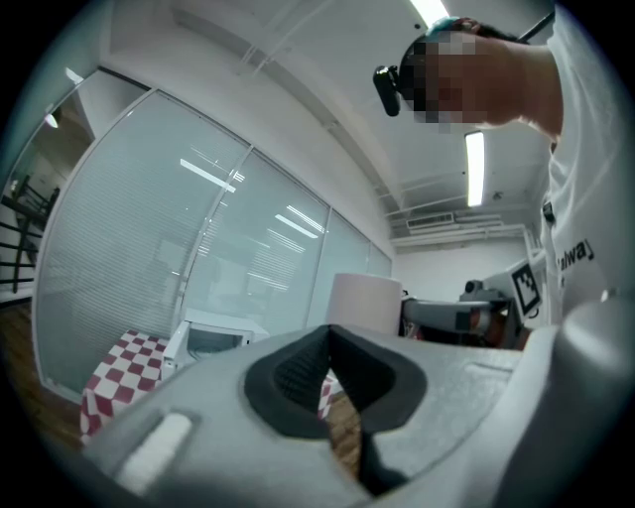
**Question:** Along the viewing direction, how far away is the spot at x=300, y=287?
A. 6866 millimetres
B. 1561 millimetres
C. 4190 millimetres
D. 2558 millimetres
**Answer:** B. 1561 millimetres

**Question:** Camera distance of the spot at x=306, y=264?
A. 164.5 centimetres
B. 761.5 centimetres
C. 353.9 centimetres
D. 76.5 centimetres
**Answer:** A. 164.5 centimetres

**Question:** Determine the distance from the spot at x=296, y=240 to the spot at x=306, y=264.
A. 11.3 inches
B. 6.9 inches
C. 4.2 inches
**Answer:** A. 11.3 inches

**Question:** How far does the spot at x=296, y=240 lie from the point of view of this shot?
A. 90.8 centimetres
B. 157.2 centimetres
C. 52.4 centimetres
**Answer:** B. 157.2 centimetres

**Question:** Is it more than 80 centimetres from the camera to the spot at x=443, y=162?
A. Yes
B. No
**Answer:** A. Yes

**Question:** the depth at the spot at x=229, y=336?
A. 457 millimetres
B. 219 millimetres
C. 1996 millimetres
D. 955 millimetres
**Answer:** D. 955 millimetres

